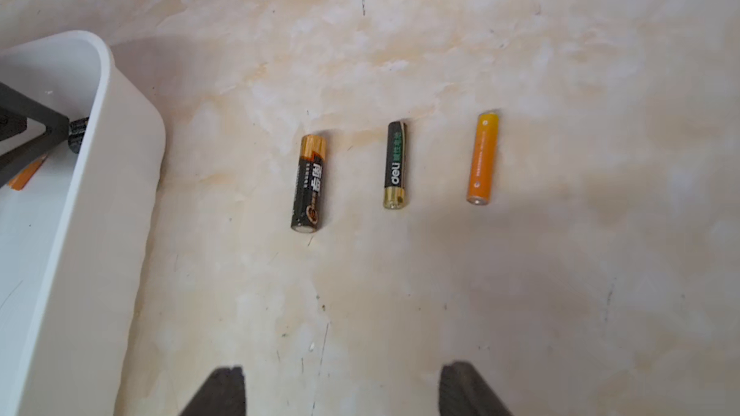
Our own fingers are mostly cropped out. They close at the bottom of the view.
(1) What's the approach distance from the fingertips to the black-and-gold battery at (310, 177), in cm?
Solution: 13.1 centimeters.
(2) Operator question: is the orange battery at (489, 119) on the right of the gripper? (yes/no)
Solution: Yes.
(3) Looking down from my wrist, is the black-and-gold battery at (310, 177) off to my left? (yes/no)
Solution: Yes.
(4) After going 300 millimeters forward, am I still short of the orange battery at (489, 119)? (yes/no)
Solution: No.
